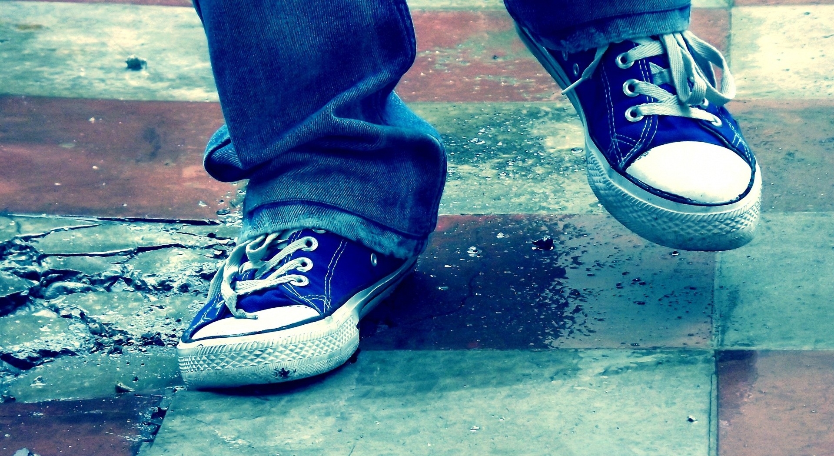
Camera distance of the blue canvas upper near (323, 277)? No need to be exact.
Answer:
Maybe 82 cm.
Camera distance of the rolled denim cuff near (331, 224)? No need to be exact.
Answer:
Maybe 83 cm.
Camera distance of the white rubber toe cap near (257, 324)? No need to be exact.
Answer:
Maybe 78 cm.
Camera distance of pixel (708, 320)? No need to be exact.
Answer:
Maybe 82 cm.
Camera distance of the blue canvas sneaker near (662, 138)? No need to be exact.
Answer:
Maybe 83 cm.
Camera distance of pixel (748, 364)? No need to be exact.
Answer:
Maybe 77 cm.
